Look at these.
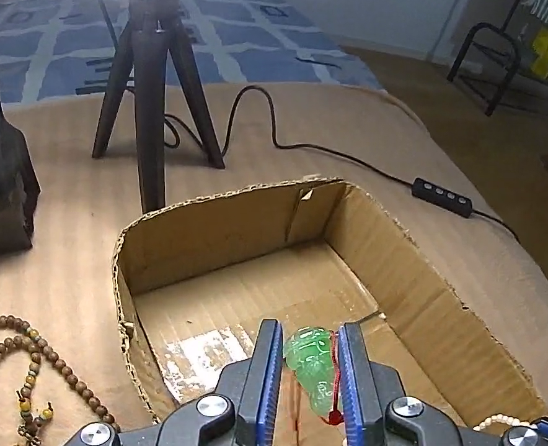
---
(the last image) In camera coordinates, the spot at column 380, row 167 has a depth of 40.2 cm.
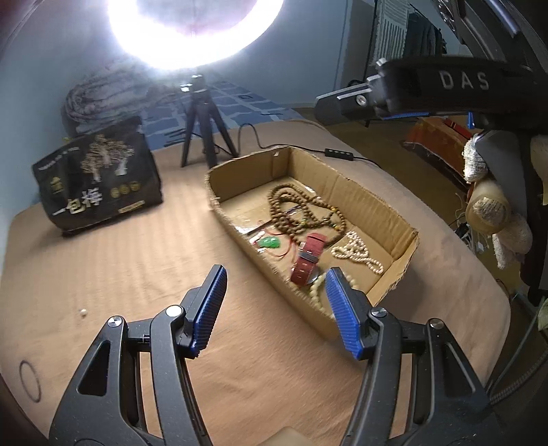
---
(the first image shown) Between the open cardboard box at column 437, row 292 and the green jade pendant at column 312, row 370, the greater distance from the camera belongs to the open cardboard box.
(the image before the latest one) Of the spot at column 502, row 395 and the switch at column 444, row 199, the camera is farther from the switch at column 444, row 199.
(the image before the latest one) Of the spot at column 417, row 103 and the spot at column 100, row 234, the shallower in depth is the spot at column 100, row 234.
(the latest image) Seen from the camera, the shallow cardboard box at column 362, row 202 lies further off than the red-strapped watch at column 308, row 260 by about 9.2 cm.
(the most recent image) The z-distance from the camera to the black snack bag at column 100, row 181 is 24.9 cm.
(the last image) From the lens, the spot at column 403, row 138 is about 158.5 cm away.
